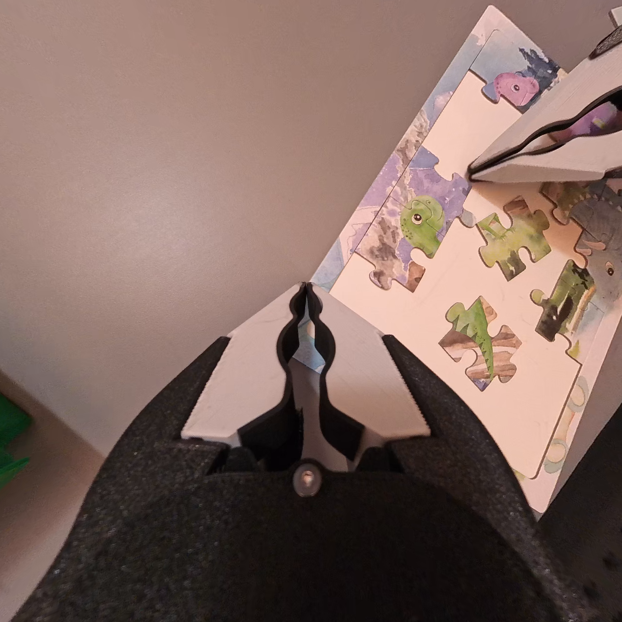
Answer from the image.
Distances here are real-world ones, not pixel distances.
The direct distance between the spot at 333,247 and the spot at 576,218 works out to 0.197 metres.
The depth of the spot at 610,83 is 0.131 metres.
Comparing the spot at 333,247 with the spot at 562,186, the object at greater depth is the spot at 562,186.
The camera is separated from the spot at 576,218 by 0.201 metres.
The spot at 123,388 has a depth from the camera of 0.136 metres.
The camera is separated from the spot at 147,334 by 0.140 metres.
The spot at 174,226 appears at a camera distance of 0.146 metres.
